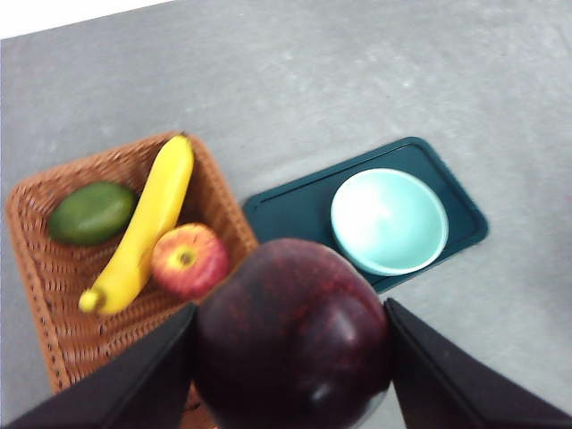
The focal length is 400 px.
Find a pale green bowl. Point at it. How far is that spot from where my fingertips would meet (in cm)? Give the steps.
Where the fingertips would meet: pixel (296, 312), depth ≈ 12.3 cm
Pale green bowl: pixel (390, 223), depth ≈ 47.6 cm
Forward = object depth - fingertip depth = 47.6 - 12.3 = 35.3 cm
Right of the fingertips ≈ 11.3 cm
Down from the fingertips ≈ -1.9 cm
Distance = sqrt(forward^2 + right^2 + down^2) = sqrt(35.3^2 + 11.3^2 + (-1.9)^2) = 37.1 cm
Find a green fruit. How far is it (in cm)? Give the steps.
Pixel: (96, 212)
Opposite edges: (79, 188), (105, 240)
Apparent size = sqrt((105 - 79)^2 + (240 - 188)^2) = 58 px
Physical size ≈ 5.5 cm
Distance from the camera = focal length * physical size / apparent size = 400 * 5.5 / 58 = 37.9 cm
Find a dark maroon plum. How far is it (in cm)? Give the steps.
Pixel: (292, 344)
Opposite edges: (194, 333), (389, 333)
Apparent size = 389 - 194 = 195 px
Physical size ≈ 5.1 cm
Distance from the camera = focal length * physical size / apparent size = 400 * 5.1 / 195 = 10.5 cm
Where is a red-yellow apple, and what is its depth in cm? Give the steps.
Pixel: (189, 261)
Opposite edges: (162, 286), (215, 236)
Apparent size = sqrt((215 - 162)^2 + (286 - 236)^2) = 73 px
Physical size ≈ 6.3 cm
Distance from the camera = focal length * physical size / apparent size = 400 * 6.3 / 73 = 34.5 cm
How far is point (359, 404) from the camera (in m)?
0.10
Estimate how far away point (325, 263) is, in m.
0.11
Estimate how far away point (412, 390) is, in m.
0.10
